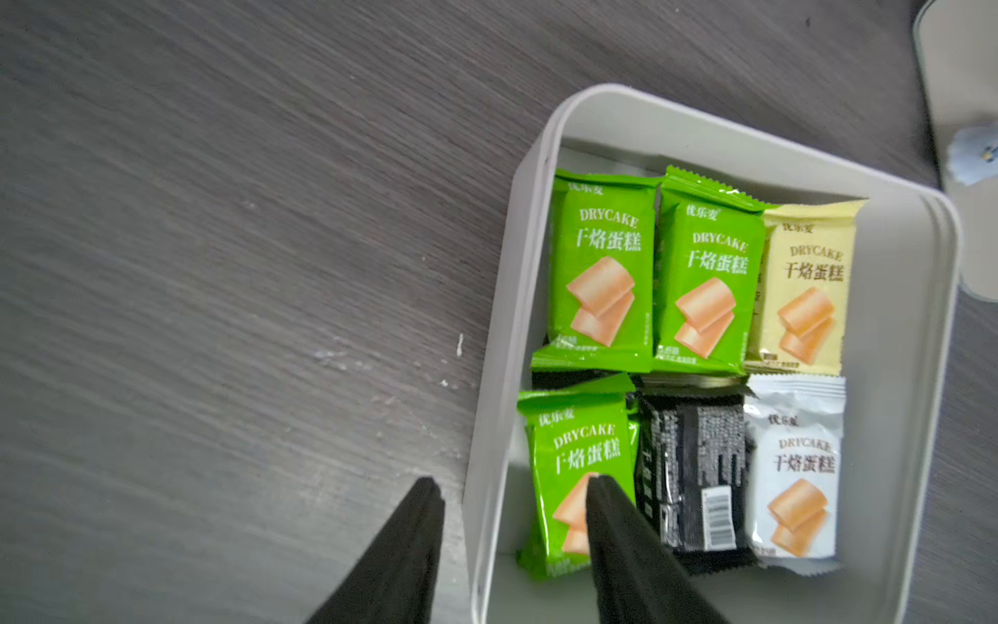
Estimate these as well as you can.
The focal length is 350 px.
Sweeping your eyes across the image from left to right, which do you reach first, the green cookie packet @ (577, 419) or the white packet @ (795, 408)? Format: JSON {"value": "the green cookie packet"}
From the camera's view, is it untrue that the pale yellow packet @ (802, 295) is not to the left of the green cookie packet @ (577, 419)? Format: JSON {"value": "no"}
With pixel rows counted downward from the top edge, which has the larger row number, the white packet @ (795, 408) or the pale yellow packet @ (802, 295)? Format: JSON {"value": "the white packet"}
Suppose a fan blew on the white packet @ (795, 408) from the side that faces away from the centre of the picture. Which way would it get pushed, left or right? Format: JSON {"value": "left"}
To drag a selection box from the center of the green cookie packet @ (577, 419) to the center of the pale yellow packet @ (802, 295) in top-origin pixel coordinates, would the y displacement be negative or positive? Format: JSON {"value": "negative"}
